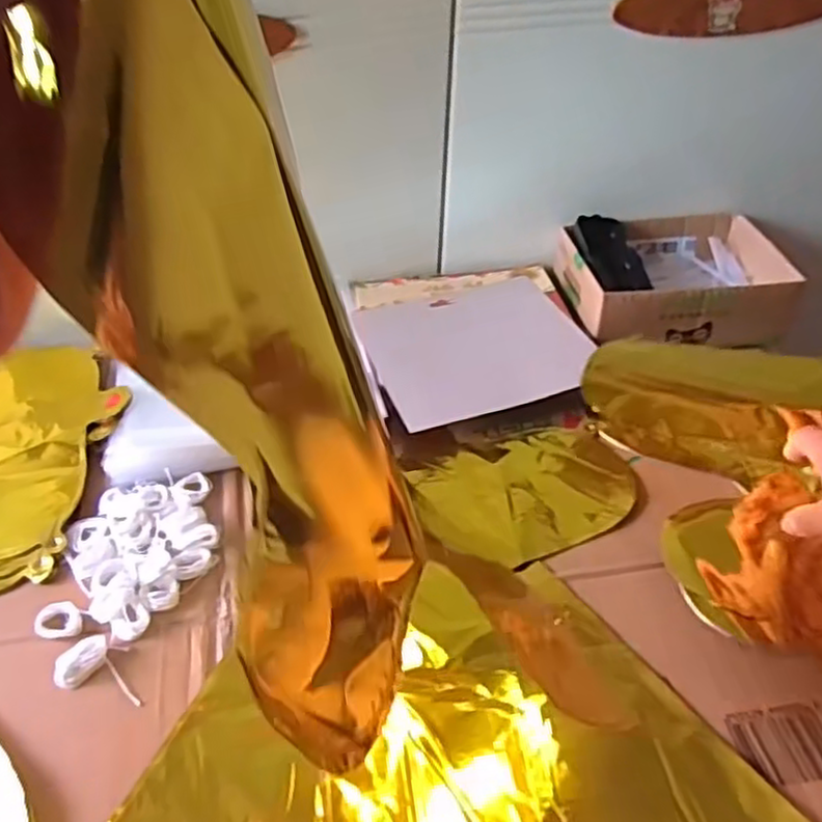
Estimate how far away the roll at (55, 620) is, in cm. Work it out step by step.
Edge pixels: (34, 620), (84, 620)
Actual span ≈ 3.4 cm
Apparent span = 84 − 34 = 50 px
Focal length ≈ 730 px
Distance from the camera = focal length × actual span / apparent span = 730 × 3.4 / 50 = 49.6 cm
